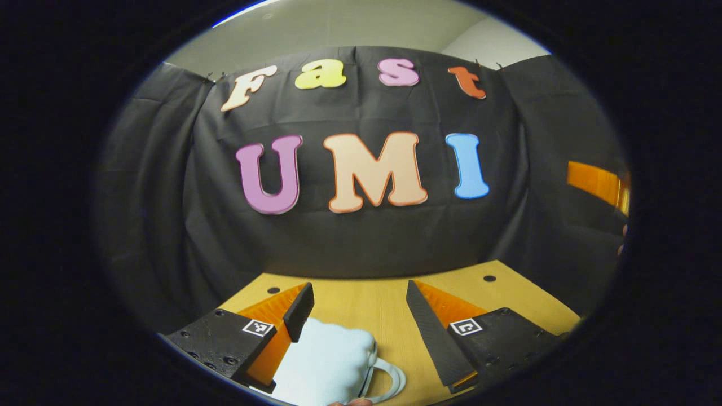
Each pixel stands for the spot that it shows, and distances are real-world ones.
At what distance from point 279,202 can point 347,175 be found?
10.81 inches

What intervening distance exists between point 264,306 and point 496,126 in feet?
3.066

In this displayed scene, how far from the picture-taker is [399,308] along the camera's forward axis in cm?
45.8

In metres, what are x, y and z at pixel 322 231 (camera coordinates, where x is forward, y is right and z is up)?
(0.632, -0.136, -0.103)

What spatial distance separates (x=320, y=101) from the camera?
56.3cm

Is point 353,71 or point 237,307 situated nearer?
point 237,307

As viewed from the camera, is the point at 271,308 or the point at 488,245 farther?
the point at 488,245

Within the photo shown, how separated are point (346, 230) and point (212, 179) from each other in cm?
65.6

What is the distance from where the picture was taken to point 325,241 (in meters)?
0.640

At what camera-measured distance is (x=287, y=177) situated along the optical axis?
0.593 m

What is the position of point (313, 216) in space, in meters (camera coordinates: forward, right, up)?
(0.622, -0.166, -0.040)

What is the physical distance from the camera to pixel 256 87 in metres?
0.555

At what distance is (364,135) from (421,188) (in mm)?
285

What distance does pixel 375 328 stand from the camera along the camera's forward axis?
0.380 m

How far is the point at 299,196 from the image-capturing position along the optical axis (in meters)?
0.612

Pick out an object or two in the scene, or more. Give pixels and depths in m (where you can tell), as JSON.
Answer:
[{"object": "pale blue-white suitcase", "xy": [327, 363]}, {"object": "wooden table", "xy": [372, 307], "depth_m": 0.480}]

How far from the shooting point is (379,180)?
58.7cm

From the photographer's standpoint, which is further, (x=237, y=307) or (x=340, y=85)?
(x=340, y=85)
